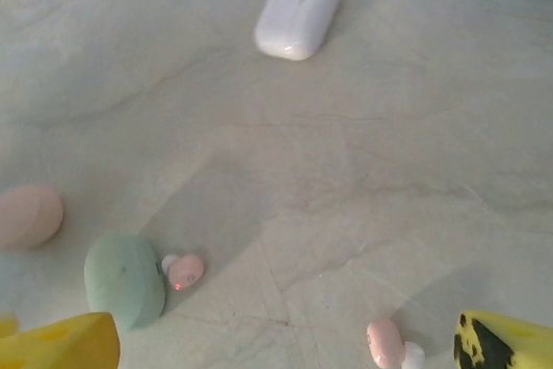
Looking down the gripper's axis, the fingertips are behind the white case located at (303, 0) by 0.197 m.
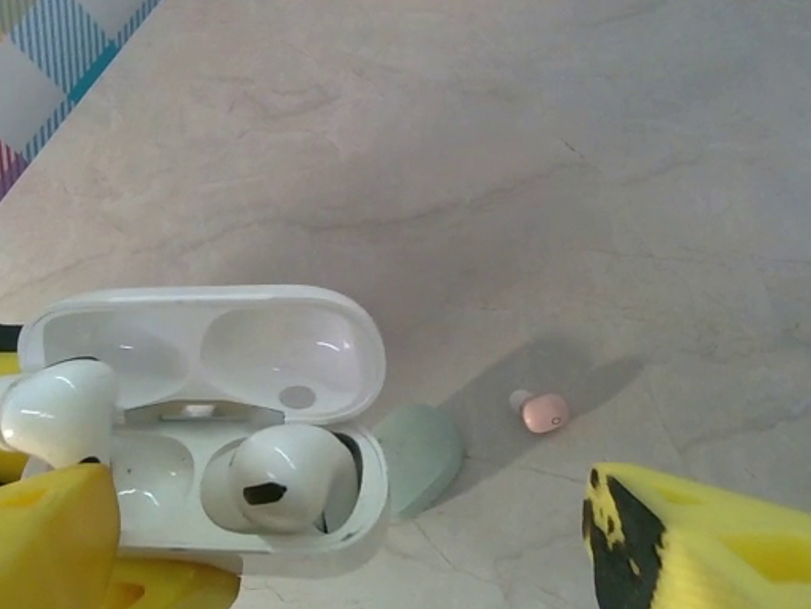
Looking down the gripper's axis, the fingertips are behind the lid located at (294, 350) by 0.014 m.
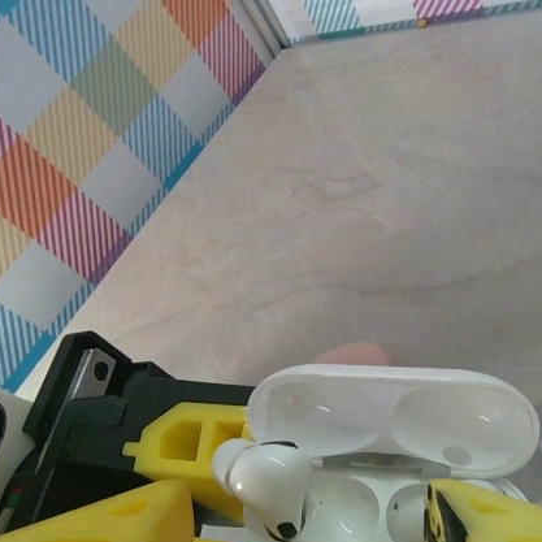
Looking down the gripper's axis, the fingertips are behind the white earbud located at (267, 475) by 0.007 m.
